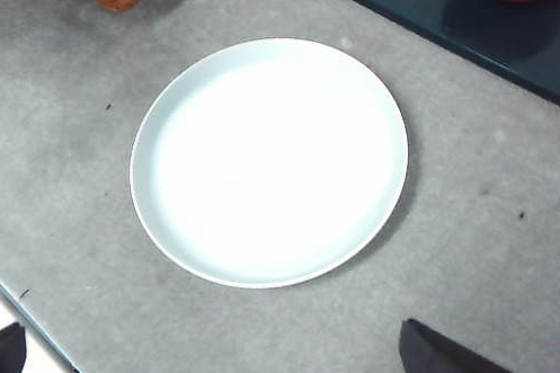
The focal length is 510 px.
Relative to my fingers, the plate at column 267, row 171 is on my right.
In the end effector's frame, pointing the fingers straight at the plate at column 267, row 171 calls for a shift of 1.5 in to the right and 1.1 in down.
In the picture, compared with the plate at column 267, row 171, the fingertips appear lower.
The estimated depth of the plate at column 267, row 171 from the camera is 13.8 in.
